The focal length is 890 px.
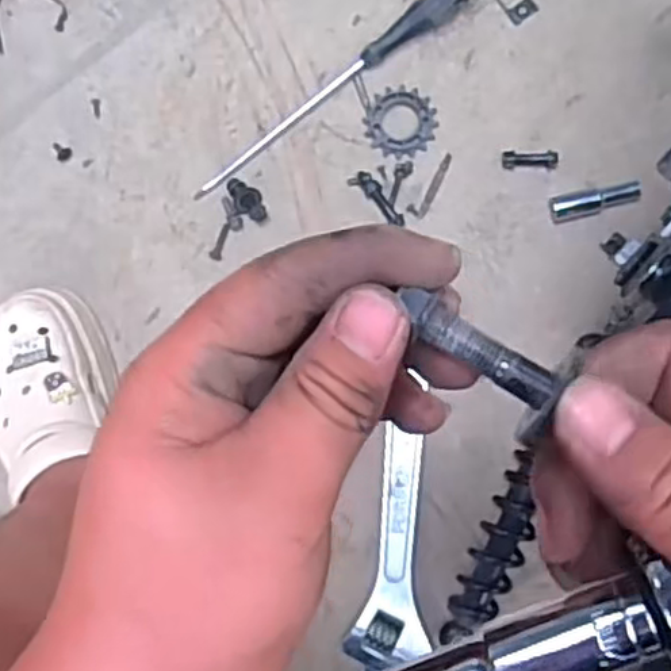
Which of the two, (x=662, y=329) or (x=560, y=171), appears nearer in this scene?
(x=662, y=329)

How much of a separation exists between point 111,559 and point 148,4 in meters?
0.75

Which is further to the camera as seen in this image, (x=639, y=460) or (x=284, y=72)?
(x=284, y=72)

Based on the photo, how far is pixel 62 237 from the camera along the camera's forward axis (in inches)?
32.98

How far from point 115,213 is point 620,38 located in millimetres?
490

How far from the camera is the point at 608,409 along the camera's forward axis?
7.86 inches

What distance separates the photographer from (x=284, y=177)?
81.6 centimetres

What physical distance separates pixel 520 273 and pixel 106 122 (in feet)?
1.35

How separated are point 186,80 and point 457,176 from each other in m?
0.27

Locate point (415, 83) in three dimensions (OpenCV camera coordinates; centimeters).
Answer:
(7.4, -23.0, 80.0)

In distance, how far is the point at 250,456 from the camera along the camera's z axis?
0.676 ft

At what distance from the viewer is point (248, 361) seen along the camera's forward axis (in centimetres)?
22.1

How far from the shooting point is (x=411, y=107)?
2.623 ft

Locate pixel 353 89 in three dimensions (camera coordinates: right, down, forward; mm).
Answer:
(17, -226, 810)

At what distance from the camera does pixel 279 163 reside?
2.679 ft

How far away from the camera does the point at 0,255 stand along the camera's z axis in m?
0.85

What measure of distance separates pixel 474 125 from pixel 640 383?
604 mm

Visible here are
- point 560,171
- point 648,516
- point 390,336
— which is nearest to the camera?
point 648,516

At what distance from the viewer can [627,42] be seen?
788 millimetres

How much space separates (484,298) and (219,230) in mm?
249

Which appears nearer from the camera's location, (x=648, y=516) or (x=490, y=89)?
(x=648, y=516)

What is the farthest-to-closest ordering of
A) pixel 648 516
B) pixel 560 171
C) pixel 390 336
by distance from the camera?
pixel 560 171 > pixel 390 336 > pixel 648 516

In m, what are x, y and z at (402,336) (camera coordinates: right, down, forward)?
(0.016, 0.000, 0.214)
